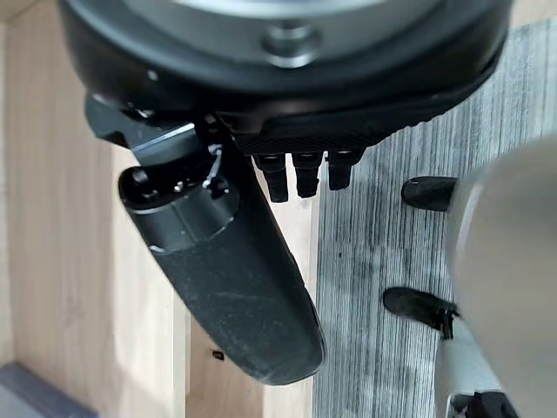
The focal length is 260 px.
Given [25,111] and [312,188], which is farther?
[25,111]

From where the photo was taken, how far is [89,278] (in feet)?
0.948

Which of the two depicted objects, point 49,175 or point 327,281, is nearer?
point 49,175

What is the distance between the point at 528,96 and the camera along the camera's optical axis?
1.584ft

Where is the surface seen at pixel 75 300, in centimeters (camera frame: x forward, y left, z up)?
(30.3, 23.2, -9.4)

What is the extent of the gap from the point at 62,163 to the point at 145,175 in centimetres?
31.7

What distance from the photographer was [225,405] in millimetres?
679

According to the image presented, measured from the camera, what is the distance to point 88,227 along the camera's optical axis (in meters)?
0.284

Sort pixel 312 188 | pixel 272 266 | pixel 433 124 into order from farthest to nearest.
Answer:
pixel 433 124, pixel 312 188, pixel 272 266

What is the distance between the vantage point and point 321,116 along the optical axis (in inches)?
2.19

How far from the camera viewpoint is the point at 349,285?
63.4 centimetres

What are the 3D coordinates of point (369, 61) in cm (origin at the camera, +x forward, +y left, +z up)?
(4.5, -1.6, 2.7)

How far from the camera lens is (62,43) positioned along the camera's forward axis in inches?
10.86

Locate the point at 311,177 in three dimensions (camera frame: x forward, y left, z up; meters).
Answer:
(0.142, -0.018, 0.022)

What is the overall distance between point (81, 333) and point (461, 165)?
67.0 cm

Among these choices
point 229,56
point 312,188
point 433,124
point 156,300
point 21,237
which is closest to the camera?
point 229,56

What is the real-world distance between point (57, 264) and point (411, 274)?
2.014ft

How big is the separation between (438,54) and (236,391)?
0.793m

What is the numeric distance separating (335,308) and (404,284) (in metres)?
0.172

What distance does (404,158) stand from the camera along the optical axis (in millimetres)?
564

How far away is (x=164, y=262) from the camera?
6.2 centimetres

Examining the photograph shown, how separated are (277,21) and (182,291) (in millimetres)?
59

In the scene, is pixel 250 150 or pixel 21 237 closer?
pixel 250 150
